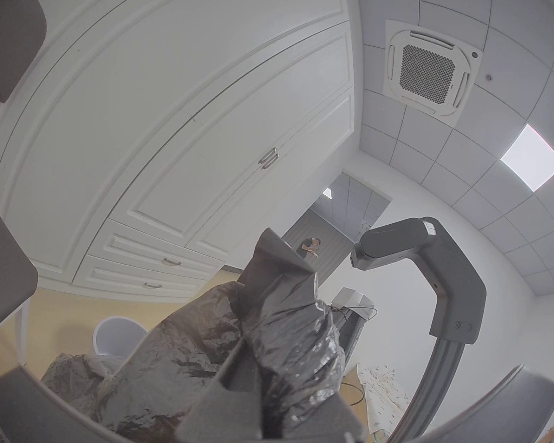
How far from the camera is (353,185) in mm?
3886

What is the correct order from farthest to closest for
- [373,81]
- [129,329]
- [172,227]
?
[373,81] > [172,227] > [129,329]

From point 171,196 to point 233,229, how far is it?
0.451 metres

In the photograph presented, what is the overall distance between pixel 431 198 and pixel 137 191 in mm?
3290

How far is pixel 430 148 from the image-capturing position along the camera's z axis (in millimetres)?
1808

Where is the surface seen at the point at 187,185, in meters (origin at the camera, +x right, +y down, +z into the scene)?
(-0.344, -0.141, 0.652)

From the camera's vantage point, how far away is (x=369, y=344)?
1846 millimetres

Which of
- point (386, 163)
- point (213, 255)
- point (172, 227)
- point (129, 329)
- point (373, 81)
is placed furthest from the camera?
point (386, 163)

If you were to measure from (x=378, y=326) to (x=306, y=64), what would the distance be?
2612 mm

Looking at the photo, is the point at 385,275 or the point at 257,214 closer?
the point at 257,214

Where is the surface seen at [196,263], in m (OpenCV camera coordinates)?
(-0.459, 0.241, 0.968)

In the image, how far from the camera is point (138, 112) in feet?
1.249

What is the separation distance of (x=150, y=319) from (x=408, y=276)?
2.701m

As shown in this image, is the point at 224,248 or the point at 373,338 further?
the point at 373,338

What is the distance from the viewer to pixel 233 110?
1.921 ft

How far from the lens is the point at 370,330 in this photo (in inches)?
75.24

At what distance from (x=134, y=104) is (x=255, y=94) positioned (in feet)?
1.378

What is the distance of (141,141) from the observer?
0.437 m

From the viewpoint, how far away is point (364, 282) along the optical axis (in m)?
2.162

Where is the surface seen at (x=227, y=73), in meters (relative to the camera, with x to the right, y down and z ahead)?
(-0.156, -0.480, 0.479)

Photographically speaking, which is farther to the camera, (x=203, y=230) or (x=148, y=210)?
(x=203, y=230)

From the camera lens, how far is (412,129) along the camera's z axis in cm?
182.0

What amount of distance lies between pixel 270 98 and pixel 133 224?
0.724 metres
